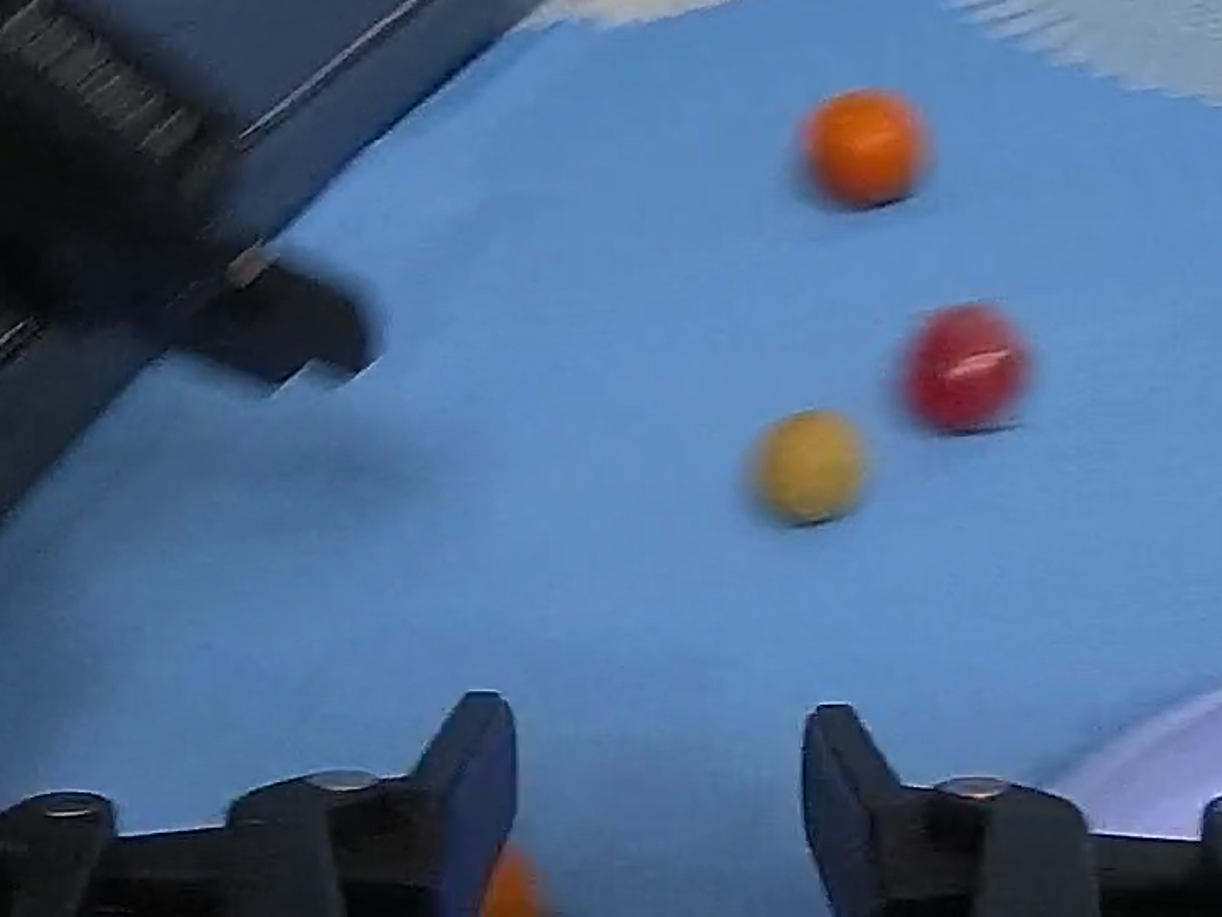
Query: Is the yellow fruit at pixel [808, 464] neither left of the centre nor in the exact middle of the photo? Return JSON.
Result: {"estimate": "yes"}
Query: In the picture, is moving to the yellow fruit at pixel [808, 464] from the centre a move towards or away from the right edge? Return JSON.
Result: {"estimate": "towards"}
